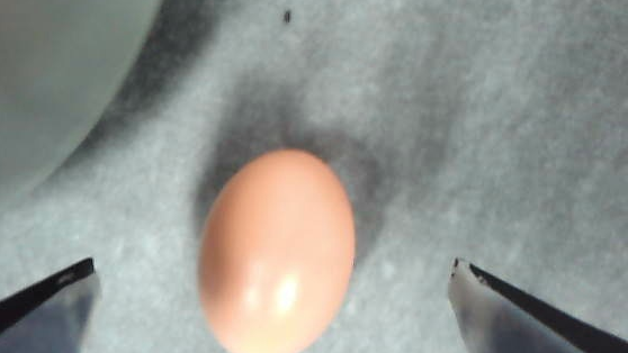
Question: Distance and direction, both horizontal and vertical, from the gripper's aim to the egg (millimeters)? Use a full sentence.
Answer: Pointing the fingers straight at the egg calls for a shift of 1 mm right and 11 mm up.

